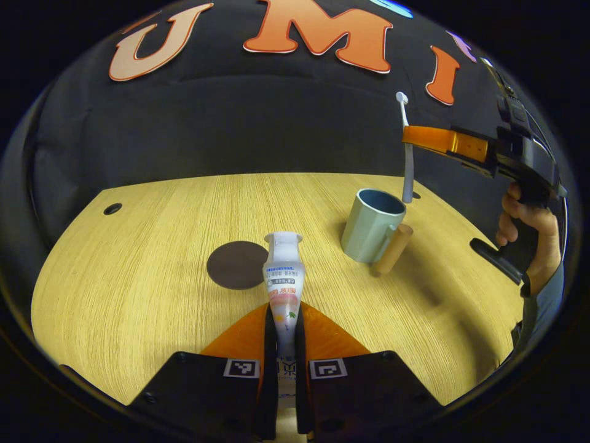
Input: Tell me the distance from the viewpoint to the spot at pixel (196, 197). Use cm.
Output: About 48.9 cm.
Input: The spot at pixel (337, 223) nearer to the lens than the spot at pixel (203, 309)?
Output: No.
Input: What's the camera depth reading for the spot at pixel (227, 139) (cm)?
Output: About 47.0 cm.
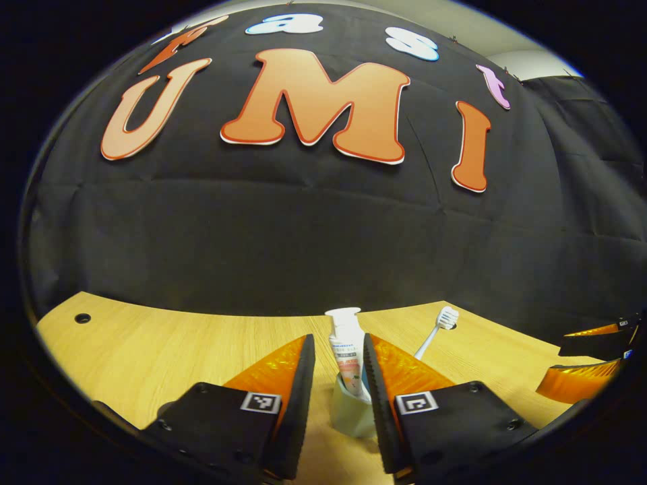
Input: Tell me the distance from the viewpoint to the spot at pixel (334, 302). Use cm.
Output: About 52.0 cm.
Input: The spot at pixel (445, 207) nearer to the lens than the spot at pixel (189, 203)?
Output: No.
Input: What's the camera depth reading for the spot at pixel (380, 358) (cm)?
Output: About 10.2 cm.
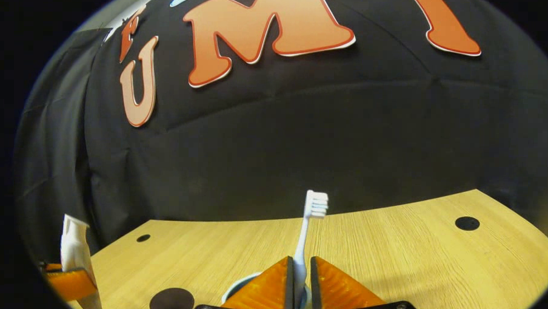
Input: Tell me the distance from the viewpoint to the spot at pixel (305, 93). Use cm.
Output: About 32.6 cm.
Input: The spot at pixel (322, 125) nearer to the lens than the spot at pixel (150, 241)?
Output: Yes.
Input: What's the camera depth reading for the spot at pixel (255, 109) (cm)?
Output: About 36.4 cm.
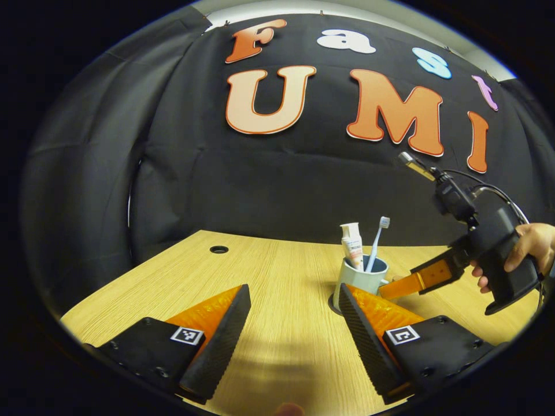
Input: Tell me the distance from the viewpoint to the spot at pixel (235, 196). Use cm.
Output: About 63.5 cm.
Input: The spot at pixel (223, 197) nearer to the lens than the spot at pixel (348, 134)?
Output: No.
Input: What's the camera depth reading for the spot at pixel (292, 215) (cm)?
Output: About 63.1 cm.
